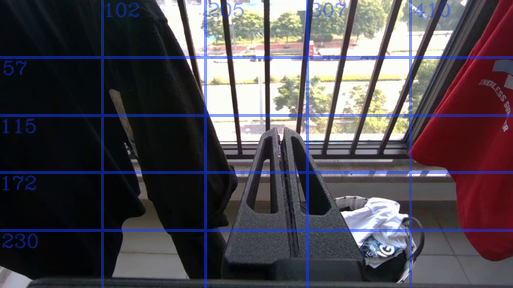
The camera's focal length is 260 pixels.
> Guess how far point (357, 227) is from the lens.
29.9 inches, roughly.
